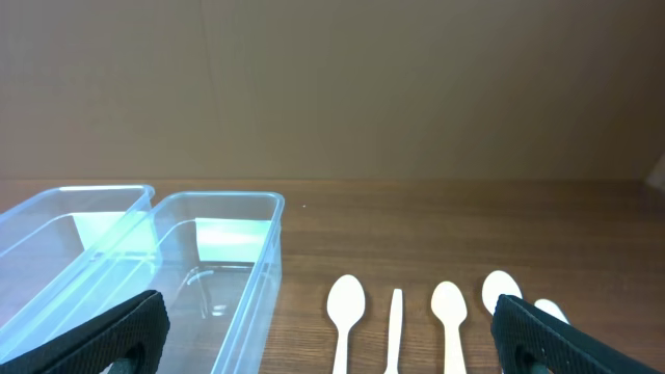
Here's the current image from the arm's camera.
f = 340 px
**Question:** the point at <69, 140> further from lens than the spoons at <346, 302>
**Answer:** Yes

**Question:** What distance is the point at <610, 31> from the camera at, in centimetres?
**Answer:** 49.6

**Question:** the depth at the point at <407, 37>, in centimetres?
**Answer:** 51.2

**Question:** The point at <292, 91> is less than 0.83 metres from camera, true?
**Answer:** Yes

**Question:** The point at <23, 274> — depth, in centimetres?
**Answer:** 36.0

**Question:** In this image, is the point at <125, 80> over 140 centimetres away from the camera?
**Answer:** No

